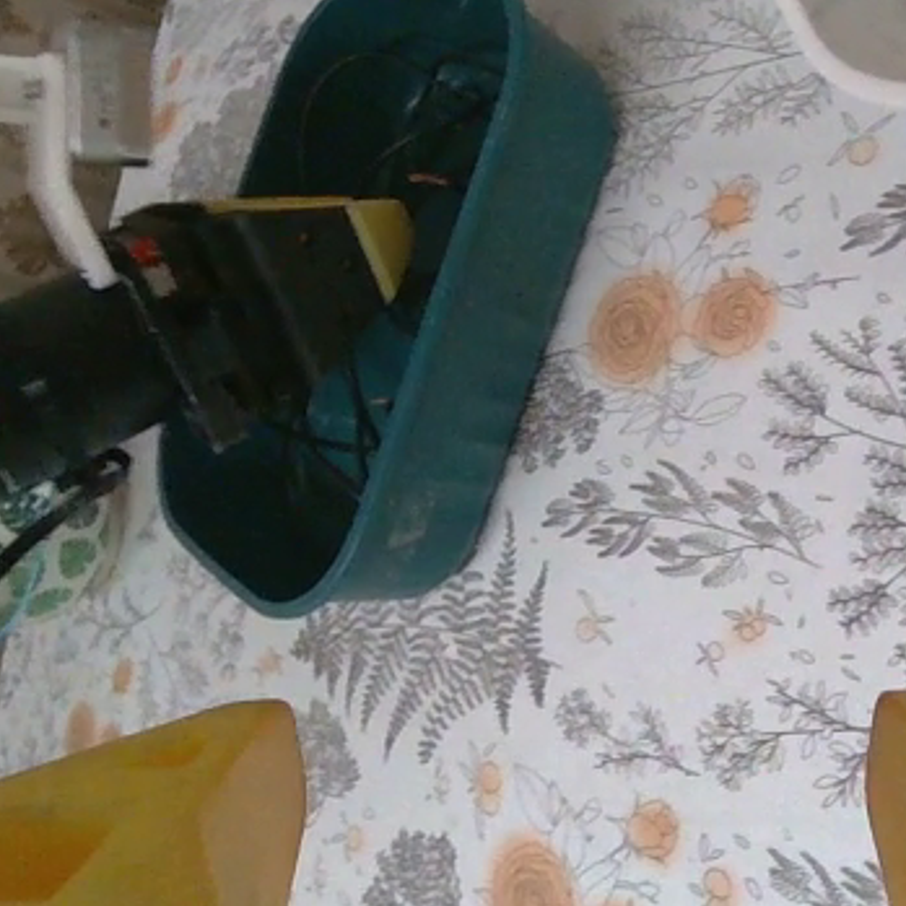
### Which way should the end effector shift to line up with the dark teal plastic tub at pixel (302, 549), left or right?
left

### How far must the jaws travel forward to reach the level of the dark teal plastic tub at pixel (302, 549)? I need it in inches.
11.3

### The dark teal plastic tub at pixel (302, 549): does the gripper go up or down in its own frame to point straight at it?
down

